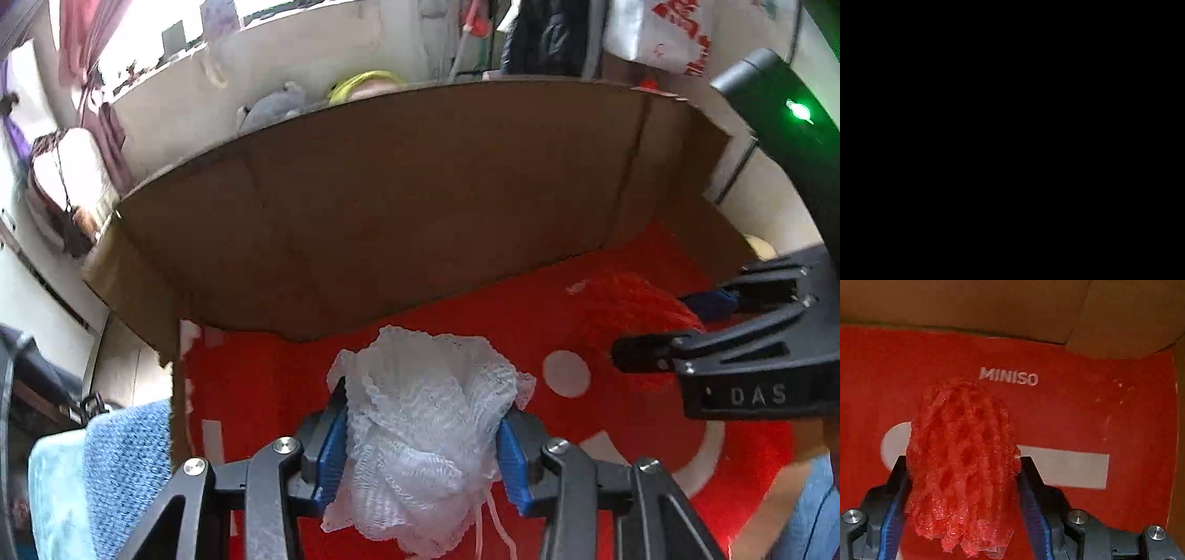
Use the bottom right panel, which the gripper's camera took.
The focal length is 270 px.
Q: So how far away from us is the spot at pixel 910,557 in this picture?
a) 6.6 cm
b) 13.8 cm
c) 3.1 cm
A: b) 13.8 cm
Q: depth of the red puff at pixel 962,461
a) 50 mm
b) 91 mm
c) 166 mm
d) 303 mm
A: b) 91 mm
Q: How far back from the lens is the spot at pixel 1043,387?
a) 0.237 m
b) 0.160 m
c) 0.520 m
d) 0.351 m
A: b) 0.160 m
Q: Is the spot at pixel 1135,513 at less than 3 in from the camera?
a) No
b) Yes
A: a) No
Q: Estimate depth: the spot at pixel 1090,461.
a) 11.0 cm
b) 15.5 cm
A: b) 15.5 cm
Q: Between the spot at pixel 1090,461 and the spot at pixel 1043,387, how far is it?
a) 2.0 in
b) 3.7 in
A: a) 2.0 in
